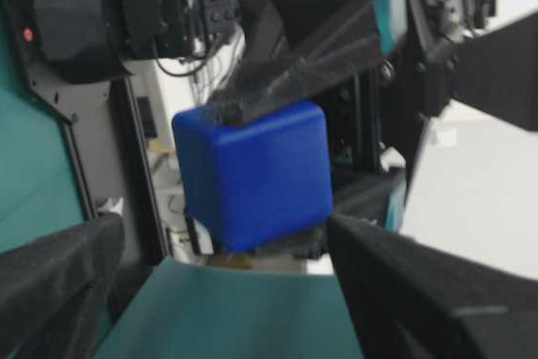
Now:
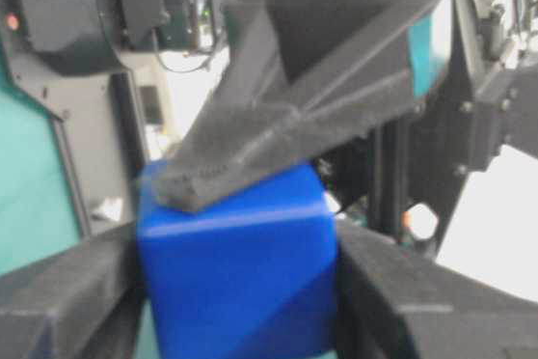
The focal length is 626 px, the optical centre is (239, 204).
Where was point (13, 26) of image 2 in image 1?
[29, 38]
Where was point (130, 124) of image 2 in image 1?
[129, 131]
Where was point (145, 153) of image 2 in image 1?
[143, 158]
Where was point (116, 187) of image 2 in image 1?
[118, 188]
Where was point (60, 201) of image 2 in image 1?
[70, 198]
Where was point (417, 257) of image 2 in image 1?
on the gripper
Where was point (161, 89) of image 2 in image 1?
[154, 100]
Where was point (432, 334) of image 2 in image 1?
on the gripper
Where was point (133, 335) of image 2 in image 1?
on the gripper
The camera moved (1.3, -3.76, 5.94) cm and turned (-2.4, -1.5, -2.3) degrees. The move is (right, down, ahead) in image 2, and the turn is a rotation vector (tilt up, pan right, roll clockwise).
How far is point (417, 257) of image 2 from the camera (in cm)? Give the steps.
Same point in image 1: it moves with the camera, so can't triangulate
Depth ≈ 11.5 cm
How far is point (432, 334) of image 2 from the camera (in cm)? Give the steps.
Same point in image 1: it moves with the camera, so can't triangulate
Depth ≈ 8.1 cm
